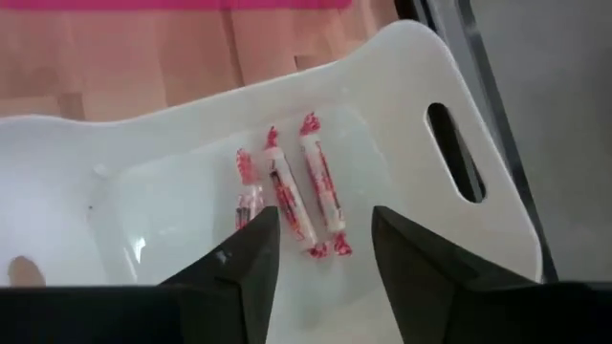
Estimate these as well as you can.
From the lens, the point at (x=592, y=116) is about 11.6 inches away.
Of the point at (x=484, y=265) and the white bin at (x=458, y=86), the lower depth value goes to the point at (x=484, y=265).
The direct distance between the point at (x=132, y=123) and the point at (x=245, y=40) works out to 4.4 inches.
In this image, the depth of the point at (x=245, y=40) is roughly 8.3 inches.
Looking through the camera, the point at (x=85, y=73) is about 7.1 inches away.
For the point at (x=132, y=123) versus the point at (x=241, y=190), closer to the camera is the point at (x=132, y=123).
